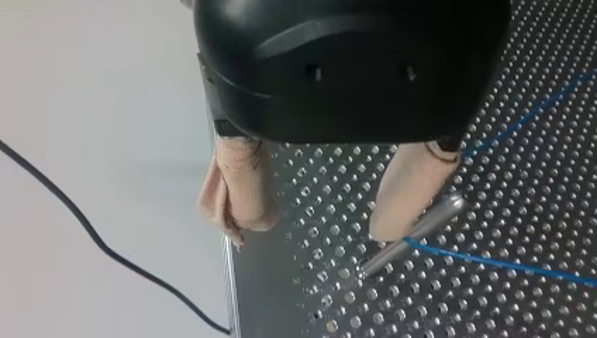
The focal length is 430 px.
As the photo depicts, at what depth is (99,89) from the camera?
1.320 feet

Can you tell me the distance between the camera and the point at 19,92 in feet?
1.27

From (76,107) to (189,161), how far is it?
0.11 metres

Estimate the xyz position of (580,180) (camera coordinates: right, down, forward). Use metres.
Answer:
(0.302, -0.001, 0.467)

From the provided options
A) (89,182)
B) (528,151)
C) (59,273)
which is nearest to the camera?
(59,273)

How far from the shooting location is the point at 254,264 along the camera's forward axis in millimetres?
353

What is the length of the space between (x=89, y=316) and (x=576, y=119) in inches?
21.61

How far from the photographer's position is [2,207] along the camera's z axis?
1.117 feet

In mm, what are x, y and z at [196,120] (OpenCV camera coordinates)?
(-102, -59, 408)

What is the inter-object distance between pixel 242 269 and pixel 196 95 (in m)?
0.18

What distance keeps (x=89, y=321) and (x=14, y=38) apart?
283 mm

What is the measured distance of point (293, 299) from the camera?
0.35 m

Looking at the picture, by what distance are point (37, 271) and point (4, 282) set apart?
0.074 feet

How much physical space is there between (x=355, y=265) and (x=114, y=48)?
0.32 meters

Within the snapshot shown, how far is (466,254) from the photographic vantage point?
397 millimetres

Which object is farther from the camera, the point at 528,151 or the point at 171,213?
the point at 528,151

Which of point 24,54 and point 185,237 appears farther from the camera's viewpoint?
point 24,54

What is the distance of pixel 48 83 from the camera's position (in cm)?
39.5

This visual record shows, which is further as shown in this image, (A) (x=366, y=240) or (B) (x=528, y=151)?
(B) (x=528, y=151)

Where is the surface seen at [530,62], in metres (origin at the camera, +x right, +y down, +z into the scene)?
(0.285, -0.150, 0.539)

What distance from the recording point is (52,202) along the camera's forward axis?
35.1 centimetres

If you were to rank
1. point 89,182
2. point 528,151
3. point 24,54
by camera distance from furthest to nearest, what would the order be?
point 528,151
point 24,54
point 89,182

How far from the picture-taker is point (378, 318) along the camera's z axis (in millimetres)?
354
